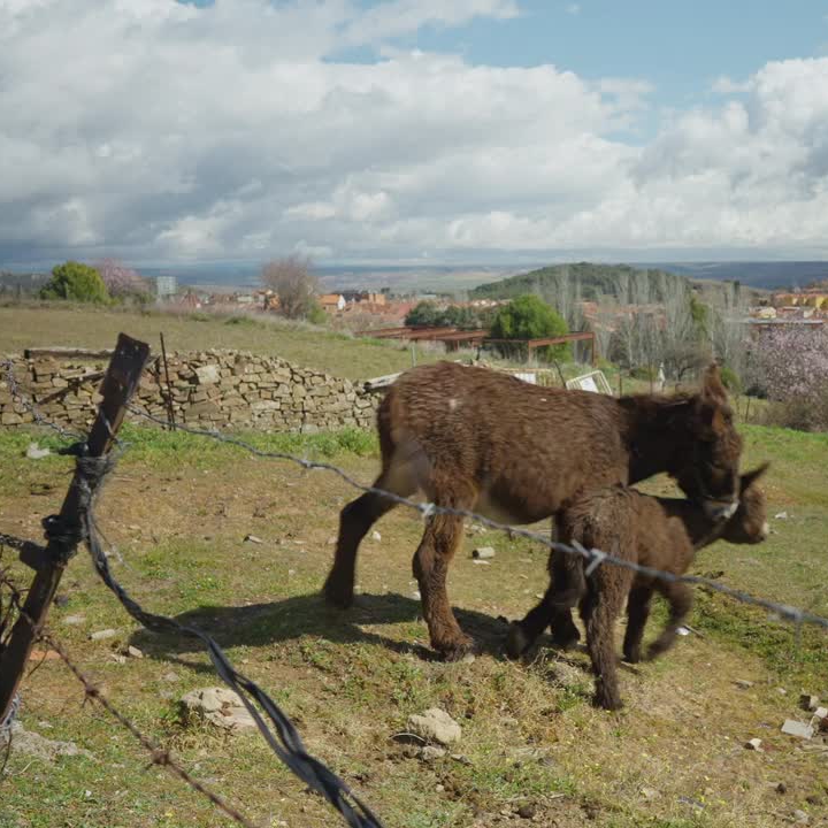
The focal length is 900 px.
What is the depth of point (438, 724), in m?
5.973
